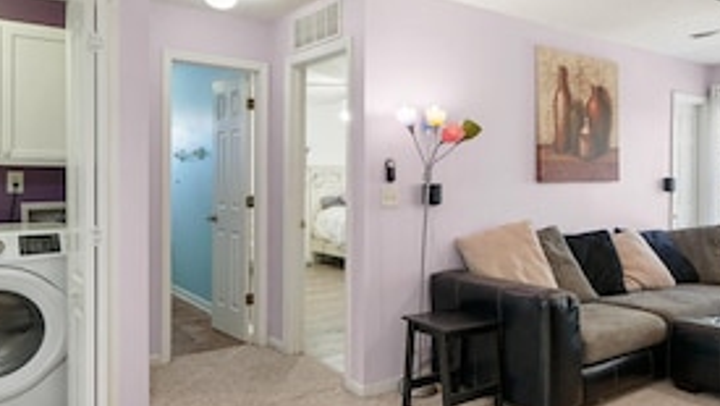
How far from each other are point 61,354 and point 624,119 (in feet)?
14.3

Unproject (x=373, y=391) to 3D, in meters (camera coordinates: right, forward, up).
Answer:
(0.12, 3.67, -1.10)

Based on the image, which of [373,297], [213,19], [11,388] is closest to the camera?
[11,388]

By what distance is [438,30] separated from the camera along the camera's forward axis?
3.85 m

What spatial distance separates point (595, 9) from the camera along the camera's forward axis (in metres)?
3.98

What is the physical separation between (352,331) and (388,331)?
22cm

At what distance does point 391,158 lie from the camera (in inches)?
145

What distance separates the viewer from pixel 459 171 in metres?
3.96

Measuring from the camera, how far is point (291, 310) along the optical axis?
178 inches

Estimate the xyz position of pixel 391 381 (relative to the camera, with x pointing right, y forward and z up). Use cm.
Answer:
(23, 373, -106)

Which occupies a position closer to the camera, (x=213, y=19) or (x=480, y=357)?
(x=480, y=357)

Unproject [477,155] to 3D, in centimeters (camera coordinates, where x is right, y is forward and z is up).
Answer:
(83, 405, 33)

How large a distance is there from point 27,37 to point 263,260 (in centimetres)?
207

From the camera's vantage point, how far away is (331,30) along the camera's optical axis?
12.7 feet

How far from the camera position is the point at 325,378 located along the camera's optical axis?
4002 millimetres

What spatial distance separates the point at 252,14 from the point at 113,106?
6.24 ft

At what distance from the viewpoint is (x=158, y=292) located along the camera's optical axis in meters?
4.35

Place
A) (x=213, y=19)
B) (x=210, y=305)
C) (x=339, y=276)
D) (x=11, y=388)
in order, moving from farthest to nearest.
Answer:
(x=339, y=276)
(x=210, y=305)
(x=213, y=19)
(x=11, y=388)

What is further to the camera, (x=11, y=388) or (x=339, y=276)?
(x=339, y=276)

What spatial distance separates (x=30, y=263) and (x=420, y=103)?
2.22 m

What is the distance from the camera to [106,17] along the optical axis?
2.68 m

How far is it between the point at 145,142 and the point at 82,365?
1.03 m

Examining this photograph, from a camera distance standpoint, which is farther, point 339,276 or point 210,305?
point 339,276
